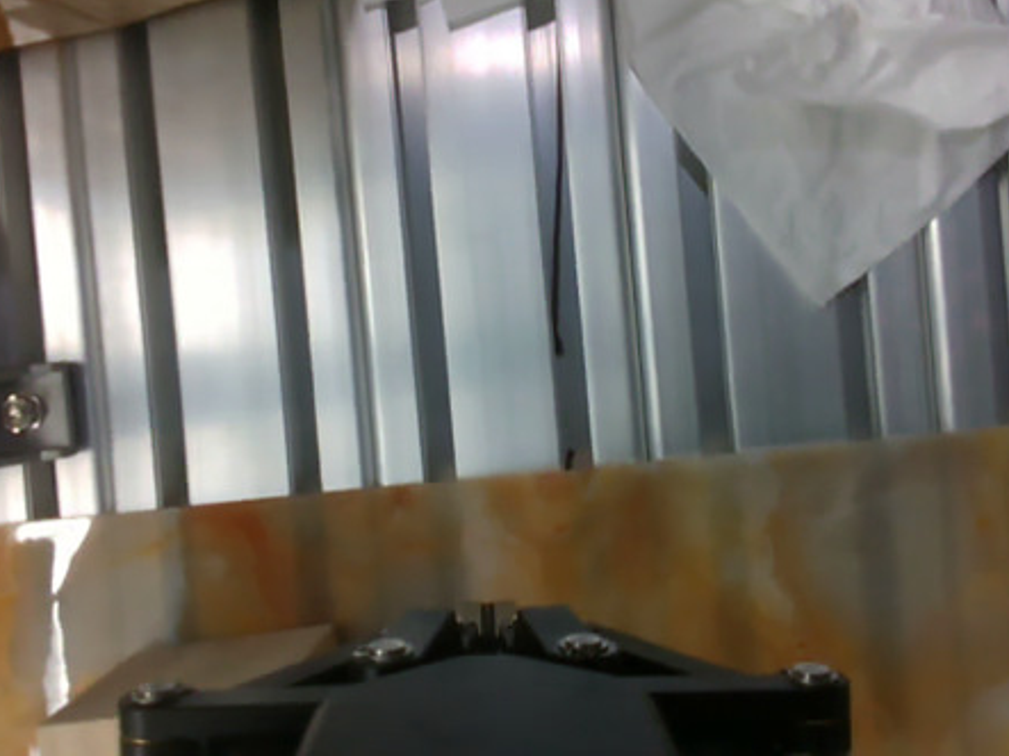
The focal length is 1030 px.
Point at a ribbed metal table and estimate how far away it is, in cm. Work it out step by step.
Position in the image: (449, 233)
Endpoints: (483, 23), (527, 469)
Size in the image = sqrt((527 - 483)^2 + (469 - 23)^2) = 448 px
Physical size ≈ 12.8 cm
Depth = focal length * physical size / size in the image = 1030 * 12.8 / 448 = 29.4 cm
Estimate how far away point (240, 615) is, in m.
0.302
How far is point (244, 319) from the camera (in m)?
0.302
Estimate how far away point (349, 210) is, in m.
0.299
